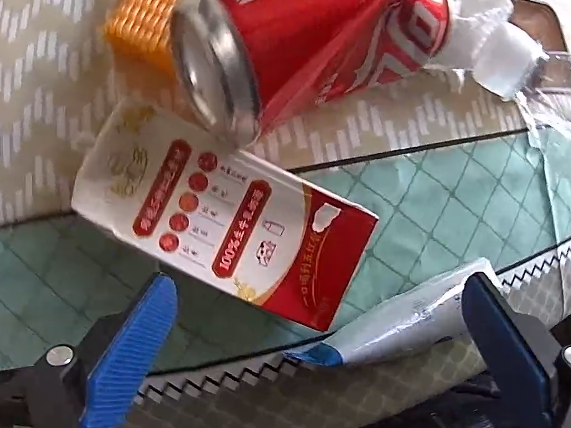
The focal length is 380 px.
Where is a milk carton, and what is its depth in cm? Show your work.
Pixel: (221, 227)
Edges: (191, 275), (251, 154)
Size in the image = √((251 − 191)² + (275 − 154)²) = 135 px
Actual size ≈ 5.0 cm
Distance = focal length × actual size / size in the image = 380 × 5.0 / 135 = 14.1 cm
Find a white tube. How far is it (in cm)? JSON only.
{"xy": [402, 321], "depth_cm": 16.3}
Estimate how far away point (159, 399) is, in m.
0.152
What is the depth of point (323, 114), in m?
0.190
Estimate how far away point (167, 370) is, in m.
0.155
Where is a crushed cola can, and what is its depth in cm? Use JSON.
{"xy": [314, 49], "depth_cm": 11.5}
